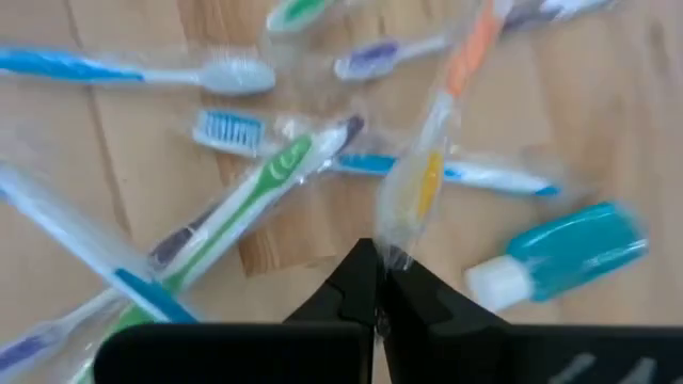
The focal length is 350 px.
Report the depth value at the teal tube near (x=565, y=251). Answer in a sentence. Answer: In this image, the depth of the teal tube near (x=565, y=251) is roughly 6.7 in.
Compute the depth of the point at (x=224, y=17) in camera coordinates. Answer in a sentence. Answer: The photo places the point at (x=224, y=17) at a depth of 6.3 in.
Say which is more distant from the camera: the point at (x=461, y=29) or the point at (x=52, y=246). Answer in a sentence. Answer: When the point at (x=461, y=29) and the point at (x=52, y=246) are compared by camera distance, the farther is the point at (x=461, y=29).
